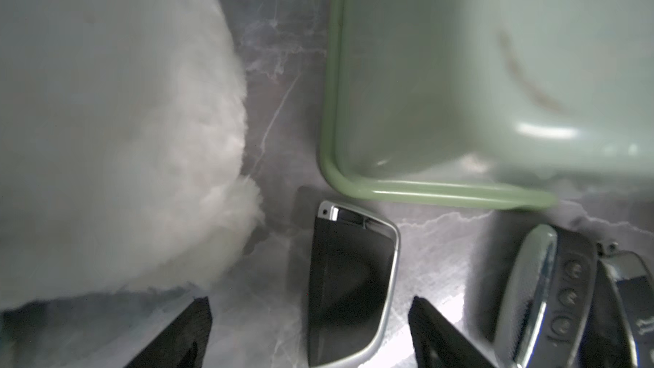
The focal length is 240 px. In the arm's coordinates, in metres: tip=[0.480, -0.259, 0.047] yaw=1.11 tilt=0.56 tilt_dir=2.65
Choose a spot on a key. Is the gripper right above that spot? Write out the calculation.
Key: pixel (349, 292)
Spot straight below the gripper: (314, 295)
Error right in the image: about 0.016 m
Error up in the image: about 0.002 m
Image right, in the arm's axes = (cos(yaw), sin(yaw)) = (cos(1.11), sin(1.11)) = (0.445, 0.896)
Image up, in the arm's axes = (-sin(yaw), cos(yaw)) = (-0.896, 0.445)
Move = error right * image right + error up * image up = 0.016 * (0.445, 0.896) + 0.002 * (-0.896, 0.445) = (0.005, 0.015) m
Target = tip + move = (0.480, -0.259) + (0.005, 0.015) = (0.485, -0.244) m
Length of the move = sqrt(0.005^2 + 0.015^2) = 0.016 m
Lined up (within 0.02 m)? 0.016 < 0.02, so yes
